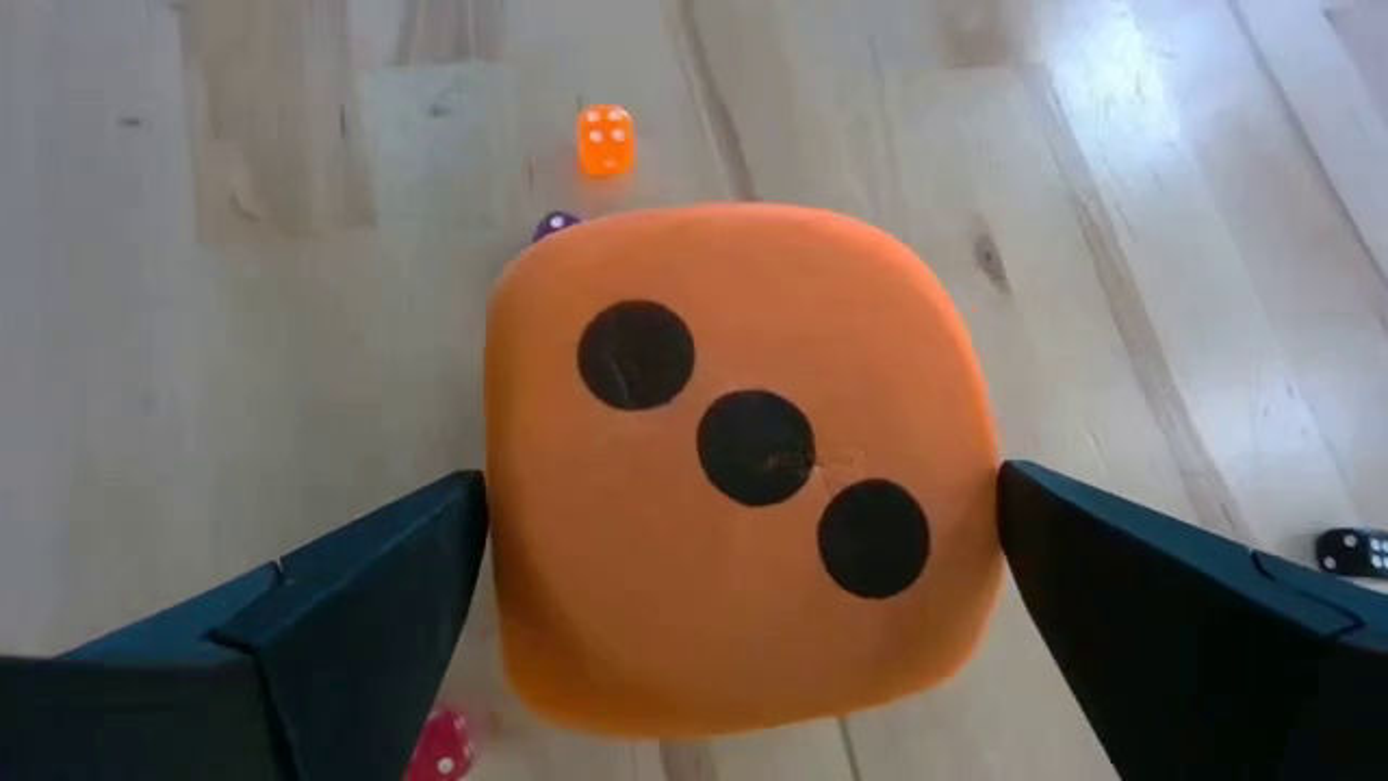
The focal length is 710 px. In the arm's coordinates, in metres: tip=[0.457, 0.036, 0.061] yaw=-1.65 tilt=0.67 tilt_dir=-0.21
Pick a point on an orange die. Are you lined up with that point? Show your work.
Orange die: pixel (742, 456)
Where the gripper would land, going straight down: (759, 504)
Offset right in the picture ≈ -0.004 m
Offset up in the picture ≈ 0.005 m
Picture right, in the arm's axes = (cos(yaw), sin(yaw)) = (cos(-1.65), sin(-1.65)) = (-0.079, -0.997)
Picture up, in the arm's axes = (-sin(yaw), cos(yaw)) = (0.997, -0.079)
Move = offset right × picture right + offset up × picture up = -0.004 × (-0.079, -0.997) + 0.005 × (0.997, -0.079) = (0.005, 0.004) m
Goal = tip + move = (0.457, 0.036) + (0.005, 0.004) = (0.462, 0.040) m
Length of the move = √(0.005² + 0.004²) = 0.006 m
Lined up (within 0.02 m)? 0.006 < 0.02, so yes
